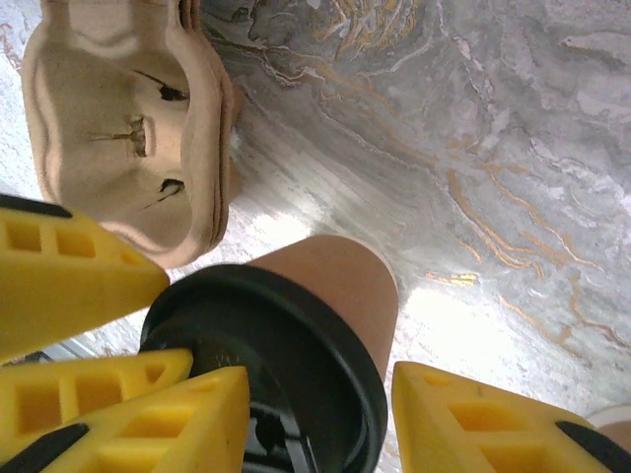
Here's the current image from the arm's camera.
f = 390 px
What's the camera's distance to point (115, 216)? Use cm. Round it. Close to 18 centimetres.
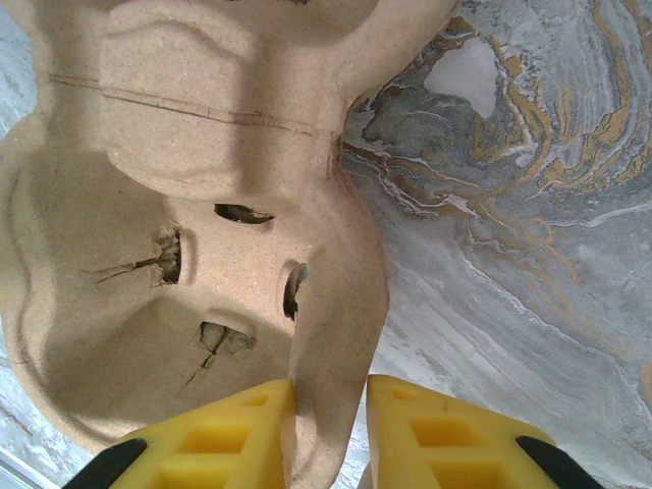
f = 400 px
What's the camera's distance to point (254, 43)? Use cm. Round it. Close to 7 centimetres.
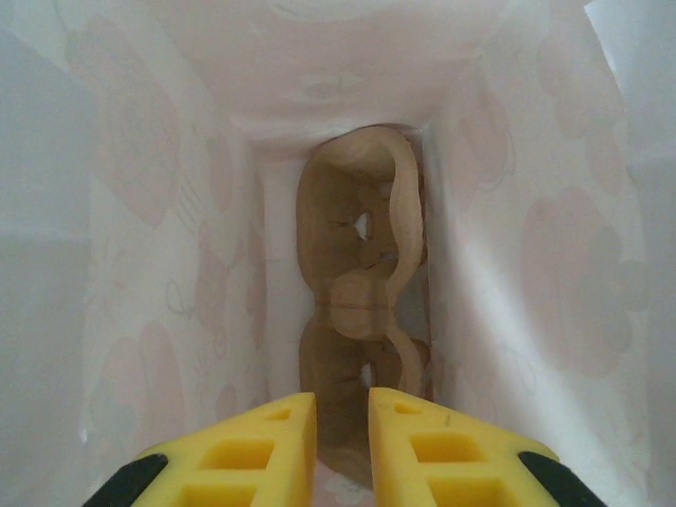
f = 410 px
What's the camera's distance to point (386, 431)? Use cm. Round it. Close to 7 centimetres.
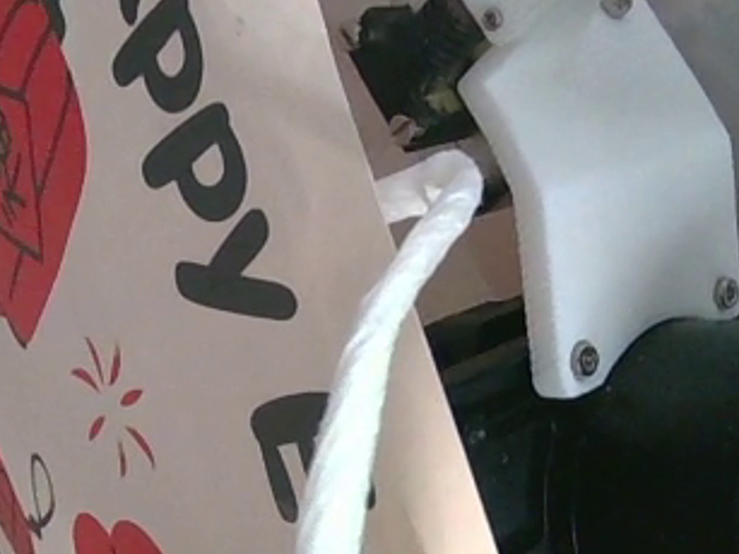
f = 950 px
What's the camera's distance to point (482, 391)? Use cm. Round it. Close to 15 centimetres.
